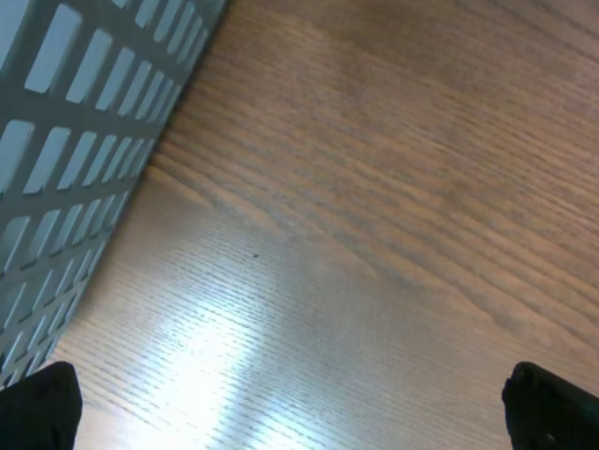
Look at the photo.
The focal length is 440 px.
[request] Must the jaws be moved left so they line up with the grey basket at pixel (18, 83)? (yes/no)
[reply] Yes.
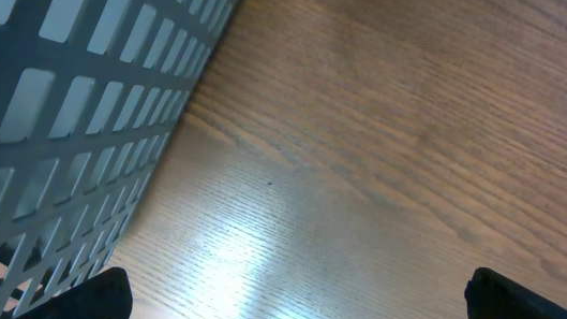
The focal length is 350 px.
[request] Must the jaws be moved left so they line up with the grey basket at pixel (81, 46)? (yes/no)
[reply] Yes.
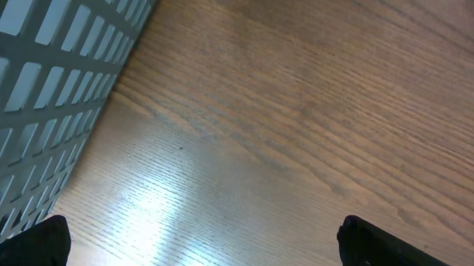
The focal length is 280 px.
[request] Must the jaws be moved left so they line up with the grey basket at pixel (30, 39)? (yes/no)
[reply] Yes.
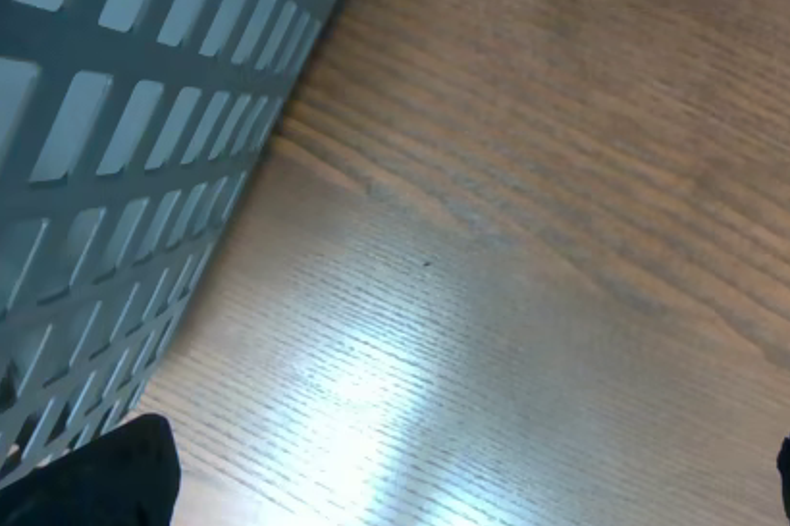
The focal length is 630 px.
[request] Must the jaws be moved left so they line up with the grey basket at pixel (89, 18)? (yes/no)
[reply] Yes.
